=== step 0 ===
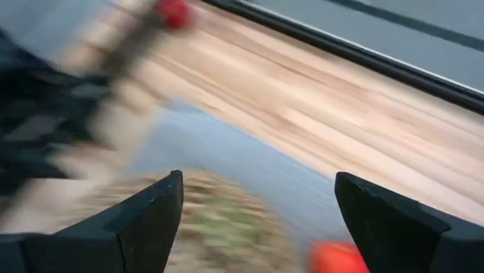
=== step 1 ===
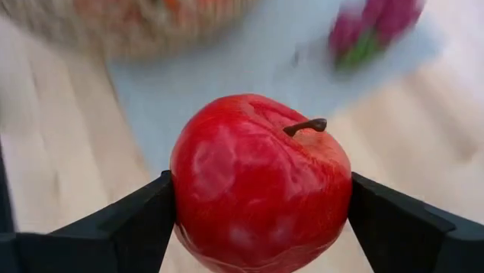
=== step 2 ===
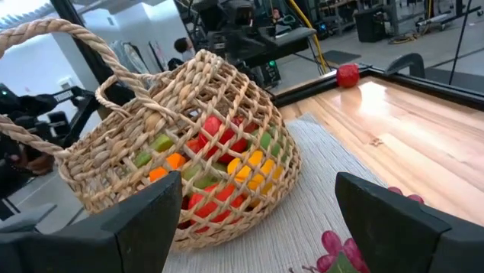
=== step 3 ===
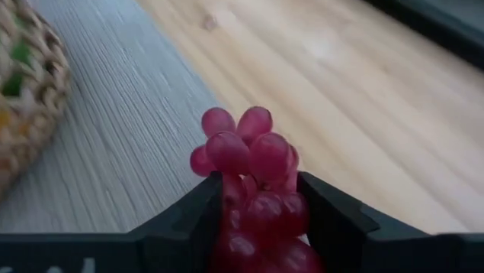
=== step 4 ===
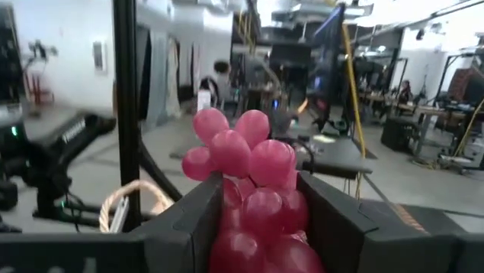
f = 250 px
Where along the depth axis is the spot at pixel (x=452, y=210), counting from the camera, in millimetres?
Around 2683 mm.

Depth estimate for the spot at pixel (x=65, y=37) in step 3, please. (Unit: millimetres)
Around 243 mm.

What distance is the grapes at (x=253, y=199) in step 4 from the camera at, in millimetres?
Around 98 mm.

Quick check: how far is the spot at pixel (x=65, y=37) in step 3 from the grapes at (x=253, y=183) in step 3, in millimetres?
Around 255 mm.

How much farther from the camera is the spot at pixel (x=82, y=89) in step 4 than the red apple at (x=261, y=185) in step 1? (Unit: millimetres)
4791 mm.

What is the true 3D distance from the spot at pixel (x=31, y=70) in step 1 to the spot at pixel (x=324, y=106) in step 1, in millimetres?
Around 370 mm.

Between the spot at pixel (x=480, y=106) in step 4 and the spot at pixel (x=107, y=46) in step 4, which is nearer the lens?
The spot at pixel (x=480, y=106) in step 4.

